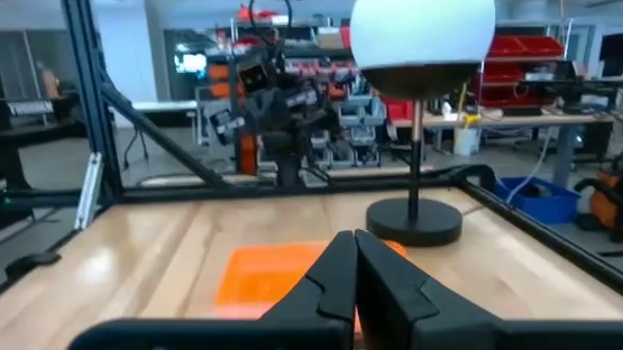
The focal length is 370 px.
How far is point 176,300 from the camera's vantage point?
41.4cm

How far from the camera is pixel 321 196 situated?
73.8 cm

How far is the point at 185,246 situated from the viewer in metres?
0.544

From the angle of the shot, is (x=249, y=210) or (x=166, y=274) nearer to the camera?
(x=166, y=274)

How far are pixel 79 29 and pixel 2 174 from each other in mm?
331

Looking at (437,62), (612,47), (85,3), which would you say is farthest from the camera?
(612,47)

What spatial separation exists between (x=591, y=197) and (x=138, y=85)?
4.667m

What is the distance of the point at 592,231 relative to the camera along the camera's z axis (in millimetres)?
2204

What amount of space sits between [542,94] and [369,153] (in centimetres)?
225.0

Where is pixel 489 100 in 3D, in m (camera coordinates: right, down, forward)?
(1.771, -0.738, 3.584)

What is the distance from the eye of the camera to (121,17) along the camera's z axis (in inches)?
172.36

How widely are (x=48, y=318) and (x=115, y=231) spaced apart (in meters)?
0.223

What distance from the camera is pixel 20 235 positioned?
2.586 metres

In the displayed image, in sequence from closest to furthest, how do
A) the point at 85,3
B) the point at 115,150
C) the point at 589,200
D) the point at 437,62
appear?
1. the point at 437,62
2. the point at 85,3
3. the point at 115,150
4. the point at 589,200

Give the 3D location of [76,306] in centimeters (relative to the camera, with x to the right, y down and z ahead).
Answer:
(-26.5, 14.9, 40.9)

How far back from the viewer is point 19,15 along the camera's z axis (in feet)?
13.336

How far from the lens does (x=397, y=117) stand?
7.693 feet

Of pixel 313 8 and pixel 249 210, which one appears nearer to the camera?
pixel 249 210

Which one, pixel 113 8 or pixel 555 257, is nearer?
pixel 555 257

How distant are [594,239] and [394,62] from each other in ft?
7.672

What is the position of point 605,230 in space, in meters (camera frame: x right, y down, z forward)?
(1.812, 0.343, 2.186)

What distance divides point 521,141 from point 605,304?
4.124 meters

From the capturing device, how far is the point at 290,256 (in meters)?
0.466
